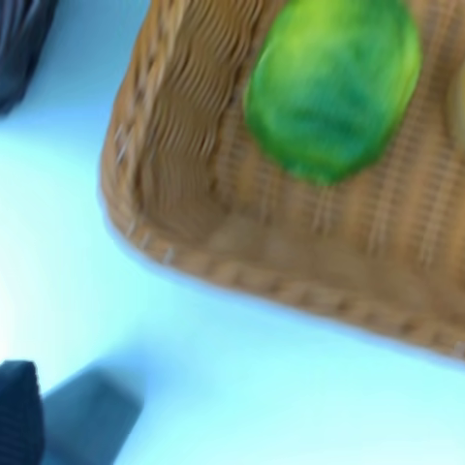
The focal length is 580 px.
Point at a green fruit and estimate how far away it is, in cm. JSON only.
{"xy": [330, 87], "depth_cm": 21.9}
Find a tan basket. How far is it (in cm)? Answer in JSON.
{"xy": [423, 252], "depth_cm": 26.8}
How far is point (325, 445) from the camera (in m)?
0.277
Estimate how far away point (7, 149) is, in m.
0.275
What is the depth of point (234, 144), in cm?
26.8
